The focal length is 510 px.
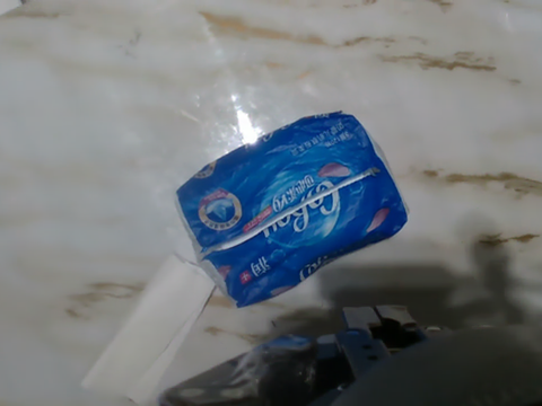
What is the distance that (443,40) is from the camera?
394 mm

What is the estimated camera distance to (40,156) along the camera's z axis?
39.6 centimetres

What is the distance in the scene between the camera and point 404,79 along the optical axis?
0.39m

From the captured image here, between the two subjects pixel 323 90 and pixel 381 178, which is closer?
pixel 381 178

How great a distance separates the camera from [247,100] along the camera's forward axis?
0.40 metres

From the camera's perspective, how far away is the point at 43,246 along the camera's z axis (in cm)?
39.6

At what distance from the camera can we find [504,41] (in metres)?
0.39

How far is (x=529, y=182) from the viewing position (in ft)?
1.29

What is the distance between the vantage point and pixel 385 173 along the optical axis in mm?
350

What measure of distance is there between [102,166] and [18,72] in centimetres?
9.4

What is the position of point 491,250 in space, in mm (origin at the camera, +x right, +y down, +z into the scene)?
(172, 37, 395)

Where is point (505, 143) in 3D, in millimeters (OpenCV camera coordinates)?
(182, -46, 394)

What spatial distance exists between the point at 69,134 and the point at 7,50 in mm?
79

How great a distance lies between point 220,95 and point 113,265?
15.4 cm

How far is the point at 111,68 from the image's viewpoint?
396 mm

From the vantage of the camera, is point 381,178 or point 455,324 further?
point 455,324

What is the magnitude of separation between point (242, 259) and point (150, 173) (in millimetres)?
103

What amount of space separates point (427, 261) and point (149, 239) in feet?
0.71

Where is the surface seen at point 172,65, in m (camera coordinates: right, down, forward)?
(-0.075, -0.105, 0.395)

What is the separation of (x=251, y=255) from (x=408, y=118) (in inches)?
6.38
